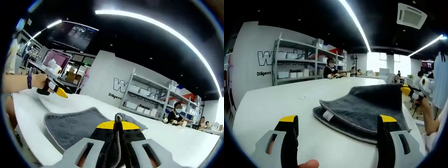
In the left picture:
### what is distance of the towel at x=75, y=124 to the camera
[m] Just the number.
0.20

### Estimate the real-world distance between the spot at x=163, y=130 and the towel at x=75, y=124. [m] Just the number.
0.69

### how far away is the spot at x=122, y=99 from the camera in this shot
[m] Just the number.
2.19

